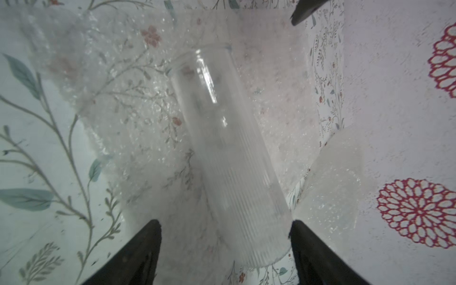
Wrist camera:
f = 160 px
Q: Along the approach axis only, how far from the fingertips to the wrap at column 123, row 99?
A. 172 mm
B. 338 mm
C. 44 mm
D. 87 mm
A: D.
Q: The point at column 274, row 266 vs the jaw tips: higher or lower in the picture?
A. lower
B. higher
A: A.
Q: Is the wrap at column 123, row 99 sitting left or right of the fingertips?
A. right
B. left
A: B.
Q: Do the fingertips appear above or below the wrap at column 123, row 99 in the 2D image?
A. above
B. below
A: B.
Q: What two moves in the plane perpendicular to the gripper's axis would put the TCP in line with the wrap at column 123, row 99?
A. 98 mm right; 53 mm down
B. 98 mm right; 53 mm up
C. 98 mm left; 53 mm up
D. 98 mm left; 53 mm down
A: C.
